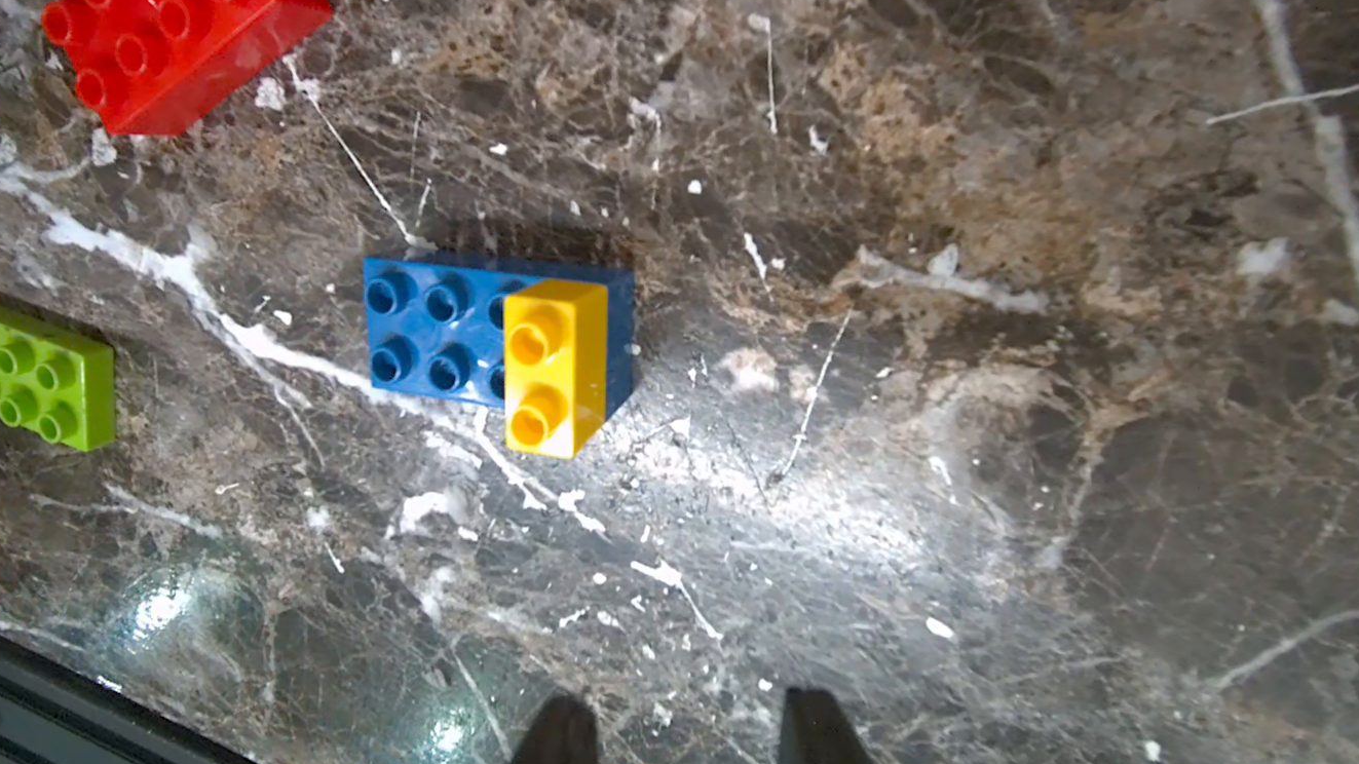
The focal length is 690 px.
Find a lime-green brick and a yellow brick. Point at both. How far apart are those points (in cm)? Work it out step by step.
Lime-green brick: pixel (9, 367), depth ~ 21.7 cm
Yellow brick: pixel (558, 315), depth ~ 13.9 cm
Difference in the image plane ~ 18.8 cm
Depth difference = 21.7 - 13.9 = 7.8 cm
Straight-line distance = sqrt(difference in the image plane**2 + depth difference**2) = sqrt(18.8**2 + 7.8**2) = 20.4 cm
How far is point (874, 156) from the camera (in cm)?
15.4
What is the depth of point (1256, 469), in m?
0.151
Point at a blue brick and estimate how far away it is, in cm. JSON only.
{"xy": [435, 302], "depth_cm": 16.5}
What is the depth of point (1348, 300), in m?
0.139
